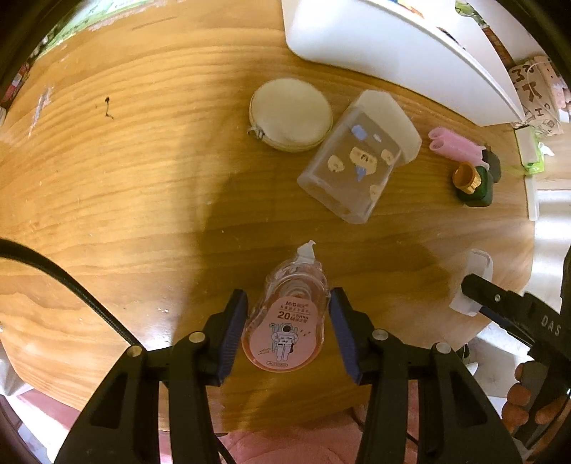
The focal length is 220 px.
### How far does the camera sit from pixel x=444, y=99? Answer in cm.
16.7

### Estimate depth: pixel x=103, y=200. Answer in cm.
11.5

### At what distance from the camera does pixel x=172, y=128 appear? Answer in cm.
12.3

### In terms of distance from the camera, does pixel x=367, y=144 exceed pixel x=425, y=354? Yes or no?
Yes.

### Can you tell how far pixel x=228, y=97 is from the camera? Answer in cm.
13.0

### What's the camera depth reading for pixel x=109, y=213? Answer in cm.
11.8

